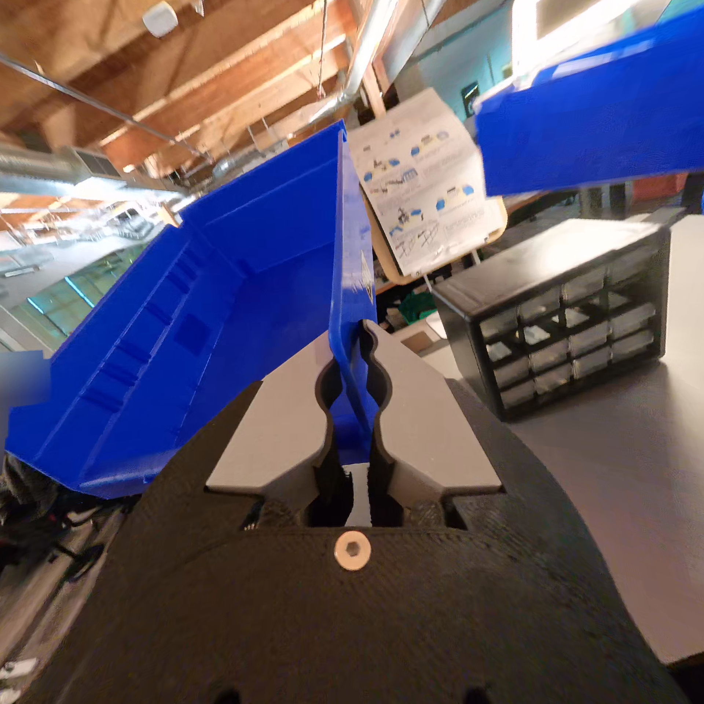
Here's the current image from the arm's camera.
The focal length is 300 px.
Q1. Find the depth of the spot at pixel [540, 328]. Give it in centimetres. A rough figure will do.
A1. 45 centimeters

Q2. Distance of the spot at pixel [540, 328] relative to the spot at pixel [140, 655]? Give it in centimetres. A rough figure will do.
A2. 52 centimeters

Q3. Where along the depth axis is the spot at pixel [140, 655], counting from the camera? Give it in centimetres. A rough figure will do.
A3. 4 centimeters

Q4. Which sits closer to the camera, the spot at pixel [367, 223] or the spot at pixel [538, 491], in this frame?
A4. the spot at pixel [538, 491]

Q5. Is the spot at pixel [304, 300] in front of the spot at pixel [145, 367], as seen from the camera? Write 1 for yes and 0 for no.
A5. 0

Q6. How far back from the lens is the spot at pixel [132, 306]? Give it in centimetres. A rough figure will do.
A6. 26 centimeters

Q7. Can you estimate how far the spot at pixel [304, 300] is from the spot at pixel [538, 491]? Give it in centimetres. A rough figure will do.
A7. 27 centimeters

